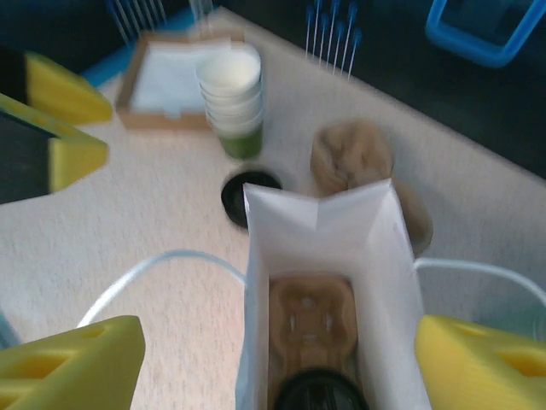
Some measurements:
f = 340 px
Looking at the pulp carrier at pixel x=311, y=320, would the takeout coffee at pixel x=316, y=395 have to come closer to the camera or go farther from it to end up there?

farther

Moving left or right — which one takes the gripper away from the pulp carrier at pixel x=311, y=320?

left

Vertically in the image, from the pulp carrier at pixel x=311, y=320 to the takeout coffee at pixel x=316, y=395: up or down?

down

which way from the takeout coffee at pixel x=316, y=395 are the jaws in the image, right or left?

left

